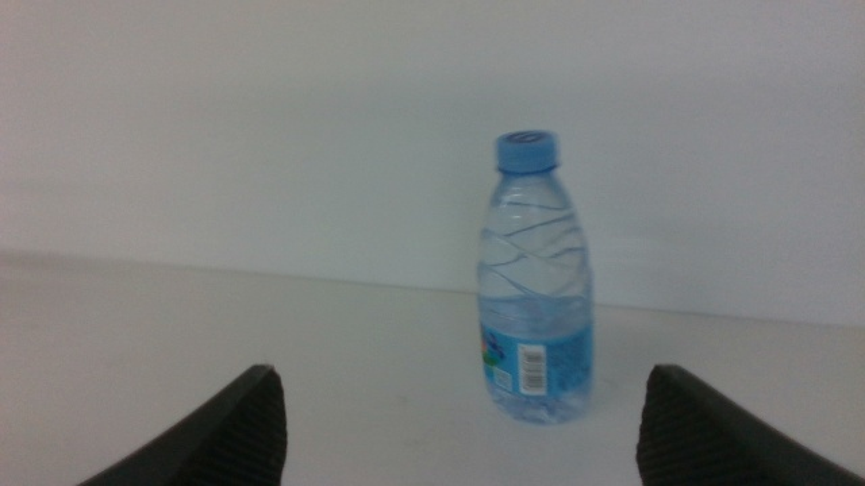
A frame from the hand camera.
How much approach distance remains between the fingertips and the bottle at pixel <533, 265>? Around 195 mm
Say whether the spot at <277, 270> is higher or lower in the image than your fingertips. Higher
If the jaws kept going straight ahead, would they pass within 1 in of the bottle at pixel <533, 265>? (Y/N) N
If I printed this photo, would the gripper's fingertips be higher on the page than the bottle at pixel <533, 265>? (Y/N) N
